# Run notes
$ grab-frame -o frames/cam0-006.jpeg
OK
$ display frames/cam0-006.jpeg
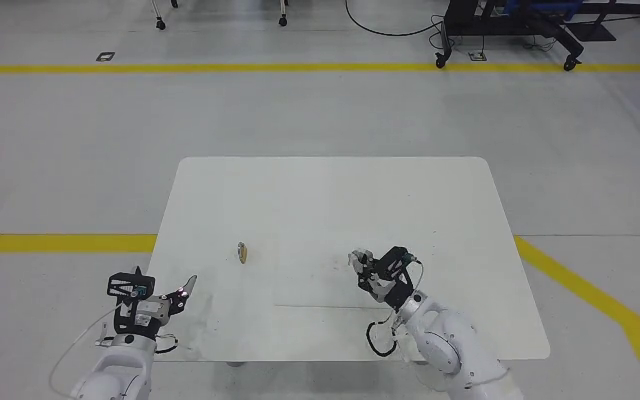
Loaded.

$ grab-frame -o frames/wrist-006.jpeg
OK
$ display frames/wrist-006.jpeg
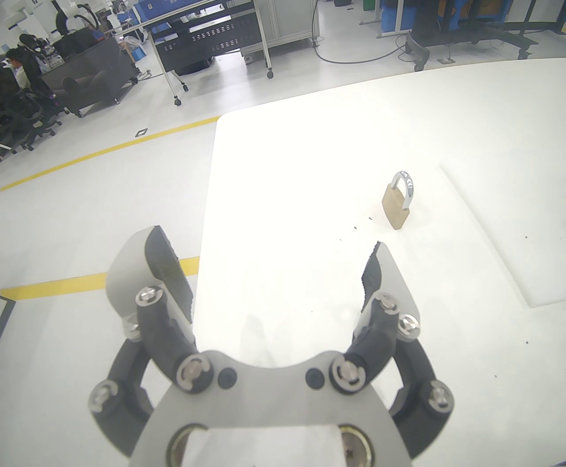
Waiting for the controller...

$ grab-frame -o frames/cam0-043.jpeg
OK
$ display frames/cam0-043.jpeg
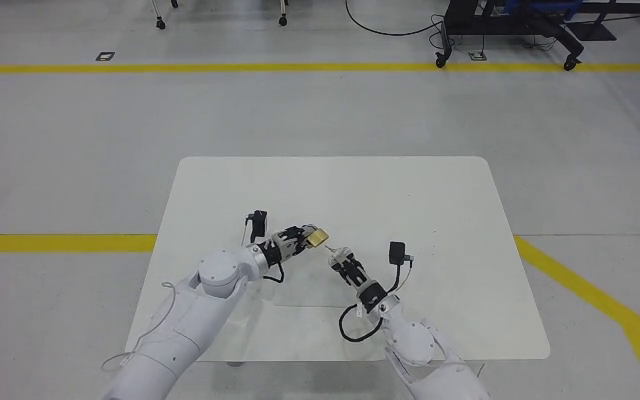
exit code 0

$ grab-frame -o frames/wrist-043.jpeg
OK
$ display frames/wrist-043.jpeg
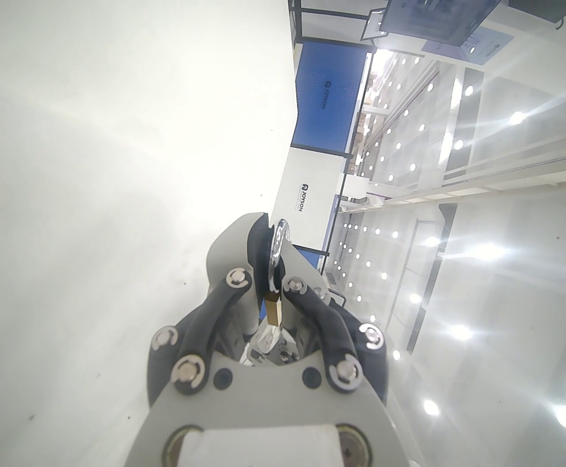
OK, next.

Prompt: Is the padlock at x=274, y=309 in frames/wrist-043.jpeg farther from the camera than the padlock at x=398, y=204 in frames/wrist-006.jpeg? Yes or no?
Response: No

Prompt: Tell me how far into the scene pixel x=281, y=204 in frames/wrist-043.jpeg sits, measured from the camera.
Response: Roughly 311.1 cm

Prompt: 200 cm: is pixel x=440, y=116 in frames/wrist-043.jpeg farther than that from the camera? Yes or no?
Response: Yes

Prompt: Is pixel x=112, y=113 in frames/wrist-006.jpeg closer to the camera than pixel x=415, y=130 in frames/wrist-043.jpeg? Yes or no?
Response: Yes

